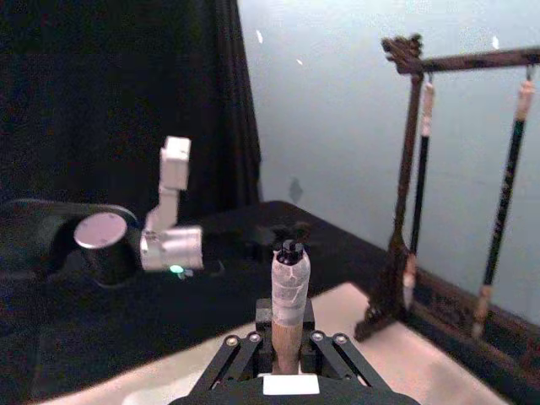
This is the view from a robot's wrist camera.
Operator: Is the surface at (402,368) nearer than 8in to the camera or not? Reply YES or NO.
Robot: NO
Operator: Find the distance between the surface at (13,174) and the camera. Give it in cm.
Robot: 73.9
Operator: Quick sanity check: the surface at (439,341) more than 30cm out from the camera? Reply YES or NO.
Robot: YES
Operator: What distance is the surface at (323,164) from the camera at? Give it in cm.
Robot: 79.1
